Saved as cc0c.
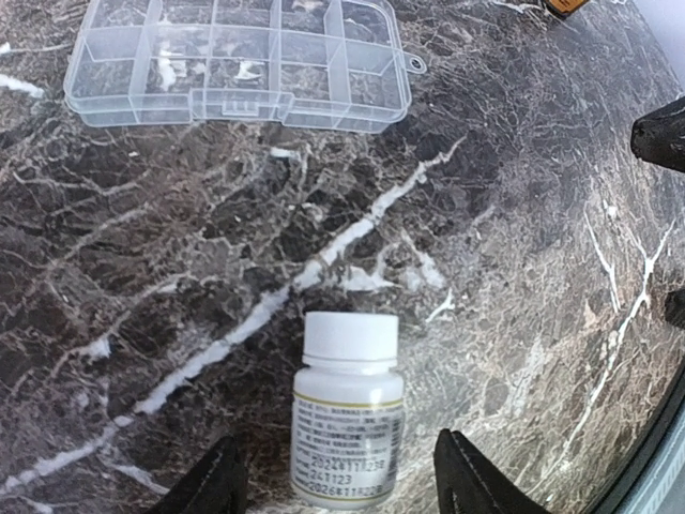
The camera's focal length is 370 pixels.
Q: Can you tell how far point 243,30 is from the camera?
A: About 13.3 centimetres from the camera.
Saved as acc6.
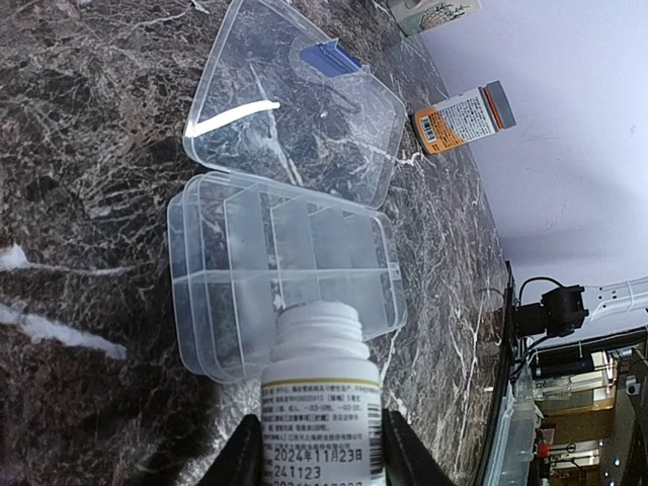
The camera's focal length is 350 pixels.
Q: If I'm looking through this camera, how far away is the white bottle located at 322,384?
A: Around 7.9 centimetres.
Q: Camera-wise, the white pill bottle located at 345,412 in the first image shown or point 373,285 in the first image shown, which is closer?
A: I'd say the white pill bottle located at 345,412 in the first image shown.
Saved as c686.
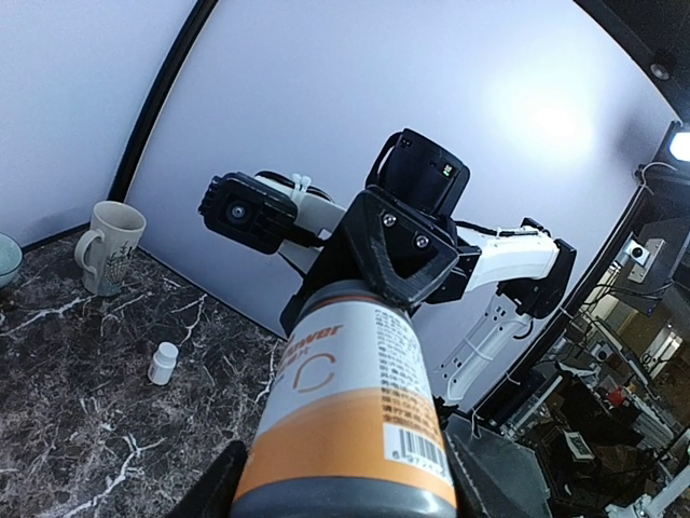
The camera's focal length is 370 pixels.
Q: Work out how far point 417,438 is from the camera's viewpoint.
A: I'd estimate 7.0 centimetres.
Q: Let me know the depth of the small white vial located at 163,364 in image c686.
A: Maybe 45.3 centimetres.
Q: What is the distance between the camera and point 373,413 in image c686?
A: I'd estimate 7.3 centimetres.
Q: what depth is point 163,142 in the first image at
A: Approximately 11.7 centimetres.
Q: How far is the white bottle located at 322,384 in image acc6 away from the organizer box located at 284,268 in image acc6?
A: approx 6.4 centimetres
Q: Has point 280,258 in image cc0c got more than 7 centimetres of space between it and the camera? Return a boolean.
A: True
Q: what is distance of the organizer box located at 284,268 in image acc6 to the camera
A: Somewhere near 13.6 centimetres.
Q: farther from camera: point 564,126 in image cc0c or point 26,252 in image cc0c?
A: I'd go with point 564,126 in image cc0c.
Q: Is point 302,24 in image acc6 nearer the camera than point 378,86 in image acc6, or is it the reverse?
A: That would be point 302,24 in image acc6.
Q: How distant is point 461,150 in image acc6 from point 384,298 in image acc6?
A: 48.4 centimetres or so.
